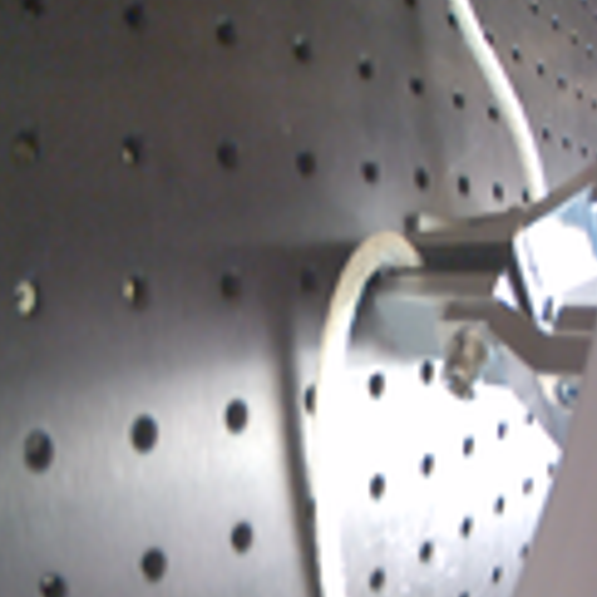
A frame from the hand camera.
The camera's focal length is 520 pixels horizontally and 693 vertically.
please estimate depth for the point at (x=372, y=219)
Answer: ~15.7 cm
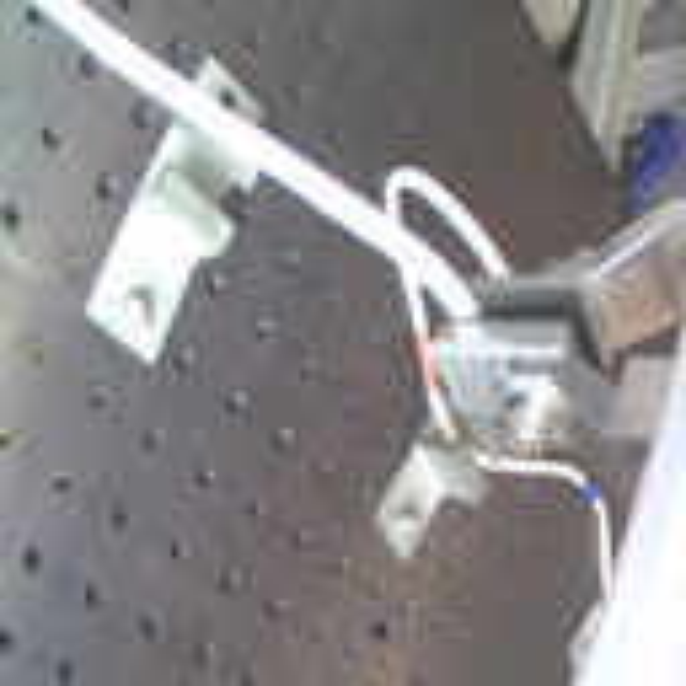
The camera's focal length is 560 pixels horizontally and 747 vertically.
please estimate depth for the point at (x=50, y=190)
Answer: ~17.4 cm
